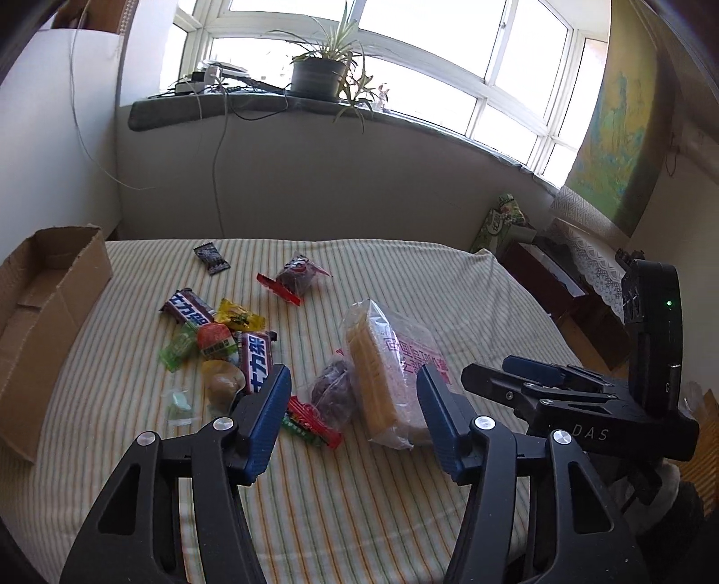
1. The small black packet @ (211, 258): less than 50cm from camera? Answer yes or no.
Yes.
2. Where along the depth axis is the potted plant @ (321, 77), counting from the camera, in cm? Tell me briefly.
50.7cm or so.
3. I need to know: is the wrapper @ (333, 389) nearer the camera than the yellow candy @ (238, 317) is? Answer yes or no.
Yes.
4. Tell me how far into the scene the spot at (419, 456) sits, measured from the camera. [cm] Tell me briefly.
Estimated at 18.6cm.
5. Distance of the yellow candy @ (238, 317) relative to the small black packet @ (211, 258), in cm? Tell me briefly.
Approximately 10.8cm.
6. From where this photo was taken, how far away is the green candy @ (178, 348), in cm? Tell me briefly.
Depth: 20.0cm.
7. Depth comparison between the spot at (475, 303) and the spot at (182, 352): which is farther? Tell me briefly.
The farther one is the spot at (475, 303).
